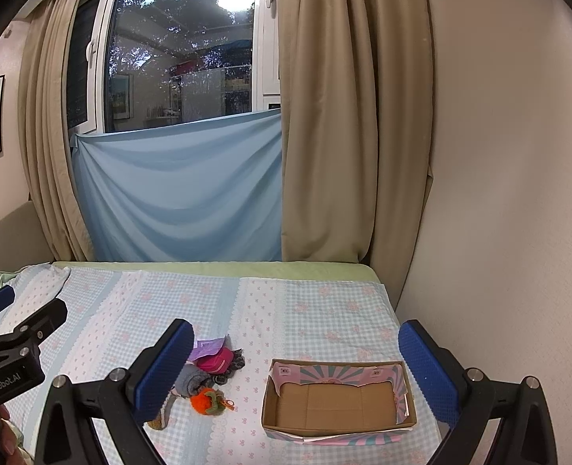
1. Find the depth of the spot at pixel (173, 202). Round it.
about 112cm
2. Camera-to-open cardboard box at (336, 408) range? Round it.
about 46cm
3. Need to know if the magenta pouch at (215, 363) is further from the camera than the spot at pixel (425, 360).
yes
